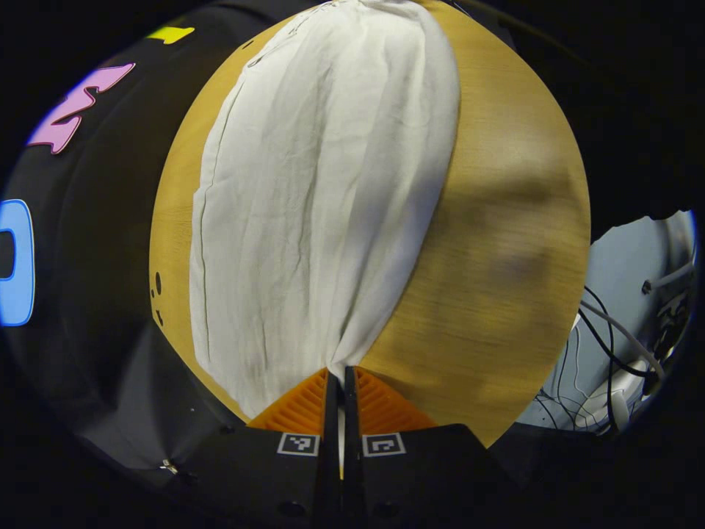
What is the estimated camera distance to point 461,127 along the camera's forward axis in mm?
104

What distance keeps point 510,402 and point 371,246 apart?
0.456 feet

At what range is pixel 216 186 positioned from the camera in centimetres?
22.2

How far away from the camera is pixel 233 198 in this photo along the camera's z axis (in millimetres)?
205

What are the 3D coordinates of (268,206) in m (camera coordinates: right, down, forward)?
(-0.067, -0.054, 0.176)

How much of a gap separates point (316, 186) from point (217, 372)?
0.922 ft

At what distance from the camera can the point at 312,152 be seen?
157mm

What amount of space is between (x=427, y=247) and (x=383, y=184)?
0.155 ft

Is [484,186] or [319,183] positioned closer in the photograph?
[484,186]

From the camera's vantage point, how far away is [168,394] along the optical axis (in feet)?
1.283

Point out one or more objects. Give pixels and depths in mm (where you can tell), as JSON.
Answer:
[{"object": "wooden table", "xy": [507, 242], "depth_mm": 97}, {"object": "pale floor", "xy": [624, 272]}]

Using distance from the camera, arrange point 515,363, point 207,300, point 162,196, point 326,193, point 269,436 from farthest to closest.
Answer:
1. point 162,196
2. point 207,300
3. point 326,193
4. point 515,363
5. point 269,436

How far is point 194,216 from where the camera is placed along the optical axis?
0.245 meters

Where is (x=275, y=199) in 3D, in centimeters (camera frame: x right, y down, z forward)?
(-6.0, -5.9, 17.3)

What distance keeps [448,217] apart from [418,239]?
0.069ft

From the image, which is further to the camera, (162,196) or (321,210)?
(162,196)

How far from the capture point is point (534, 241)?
89mm

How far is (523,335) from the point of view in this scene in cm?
9.3
